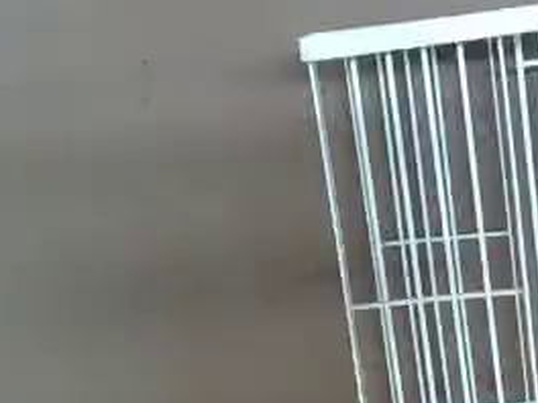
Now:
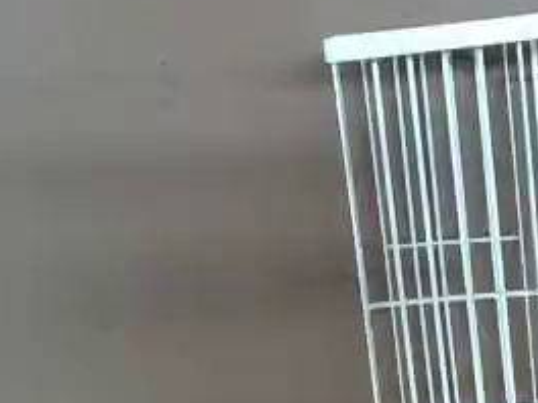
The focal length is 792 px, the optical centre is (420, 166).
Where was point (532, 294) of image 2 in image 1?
[520, 292]
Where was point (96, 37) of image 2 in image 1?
[72, 38]
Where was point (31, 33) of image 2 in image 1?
[6, 35]
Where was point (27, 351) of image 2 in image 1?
[9, 358]
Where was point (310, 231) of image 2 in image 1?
[294, 231]
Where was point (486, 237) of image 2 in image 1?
[473, 233]
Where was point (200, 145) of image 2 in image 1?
[181, 146]
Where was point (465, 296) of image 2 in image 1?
[451, 295]
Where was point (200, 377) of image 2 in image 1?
[186, 381]
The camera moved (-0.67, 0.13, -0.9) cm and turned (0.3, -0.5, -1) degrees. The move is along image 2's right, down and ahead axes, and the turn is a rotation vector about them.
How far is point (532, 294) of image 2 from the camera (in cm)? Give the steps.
In image 1: (520, 292)
Lens distortion: small
With the camera's turn undone = (520, 292) rotated by (-0.3, 0.5, 1) degrees = (525, 298)
Shift in x = 525 − 532 = -7 px, too small to triangulate
Estimated depth ≈ 58.8 cm
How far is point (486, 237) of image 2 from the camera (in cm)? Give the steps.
In image 1: (473, 233)
Lens distortion: small
With the camera's turn undone = (473, 233) rotated by (-0.3, 0.5, 1) degrees = (479, 238)
Shift in x = 479 − 486 = -7 px, too small to triangulate
Estimated depth ≈ 58.7 cm
